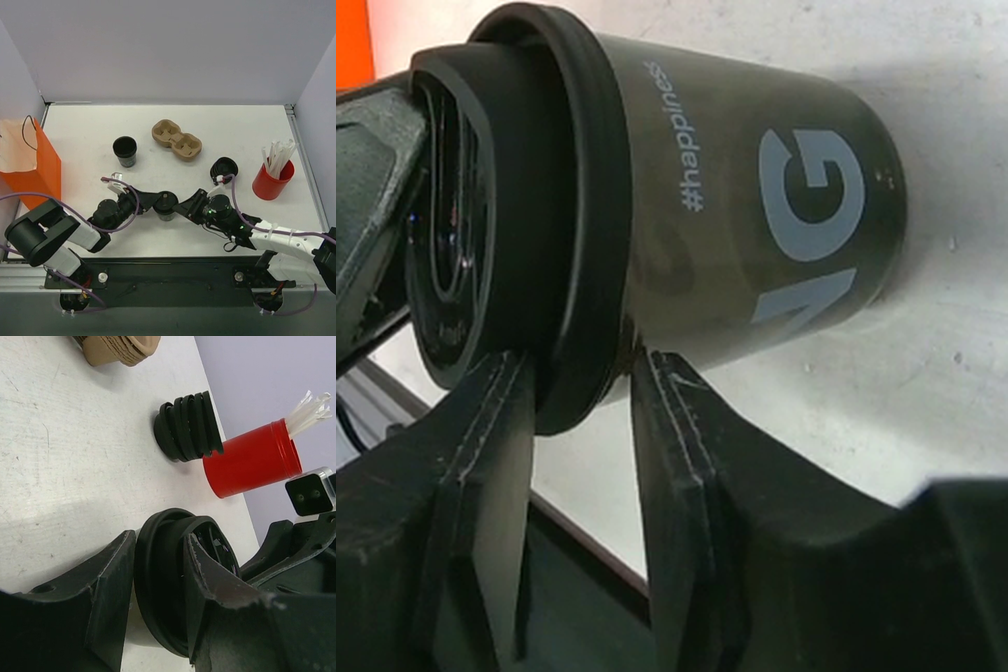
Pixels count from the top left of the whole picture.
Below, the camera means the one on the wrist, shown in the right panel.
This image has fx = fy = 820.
The small black paper cup seen at column 760, row 227: left or right of the hand?
Right for the small black paper cup seen at column 760, row 227.

How far does the TCP still need to travel forward to reach the level of the small black paper cup seen at column 760, row 227? (in cm)
About 2.3 centimetres, forward only.

